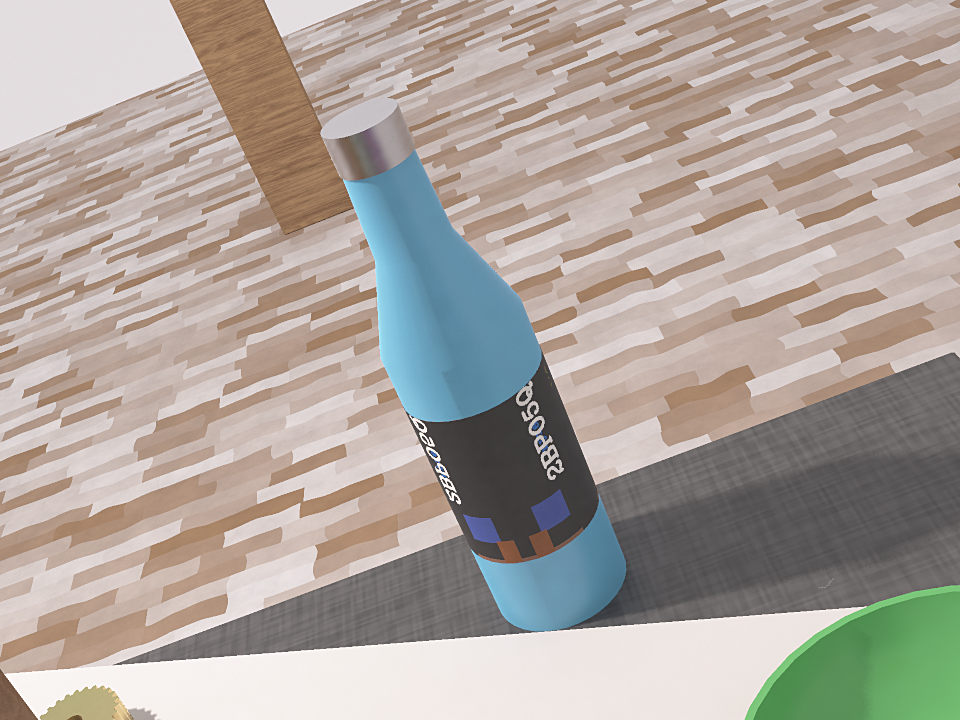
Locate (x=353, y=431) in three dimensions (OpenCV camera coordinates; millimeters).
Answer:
(-221, 125, 2358)

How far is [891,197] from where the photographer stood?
2366mm

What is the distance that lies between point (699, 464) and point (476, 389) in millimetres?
164

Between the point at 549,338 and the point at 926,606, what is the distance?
1.921m

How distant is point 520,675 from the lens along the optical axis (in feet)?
1.833

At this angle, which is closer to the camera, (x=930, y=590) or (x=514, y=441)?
(x=930, y=590)

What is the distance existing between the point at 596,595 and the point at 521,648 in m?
0.039

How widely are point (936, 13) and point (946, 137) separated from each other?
0.603 metres

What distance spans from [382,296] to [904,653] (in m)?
0.227

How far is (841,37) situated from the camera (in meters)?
3.021

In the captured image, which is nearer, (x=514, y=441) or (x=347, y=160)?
(x=347, y=160)

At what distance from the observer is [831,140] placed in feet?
8.615

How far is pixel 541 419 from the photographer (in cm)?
53.0

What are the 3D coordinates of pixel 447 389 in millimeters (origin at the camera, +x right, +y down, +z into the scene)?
(-12, 11, 511)

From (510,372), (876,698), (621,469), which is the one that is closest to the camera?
(876,698)

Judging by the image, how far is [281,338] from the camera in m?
2.766

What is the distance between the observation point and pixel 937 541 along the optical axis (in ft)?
1.765

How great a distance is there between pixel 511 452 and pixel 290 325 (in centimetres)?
231.3

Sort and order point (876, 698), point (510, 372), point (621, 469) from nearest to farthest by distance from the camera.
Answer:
point (876, 698), point (510, 372), point (621, 469)

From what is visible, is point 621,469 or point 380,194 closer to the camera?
point 380,194

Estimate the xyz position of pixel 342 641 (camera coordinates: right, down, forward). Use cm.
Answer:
(-6.3, 12.9, 61.8)

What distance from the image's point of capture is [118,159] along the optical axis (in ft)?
13.911

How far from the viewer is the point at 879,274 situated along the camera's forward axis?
2.179 metres
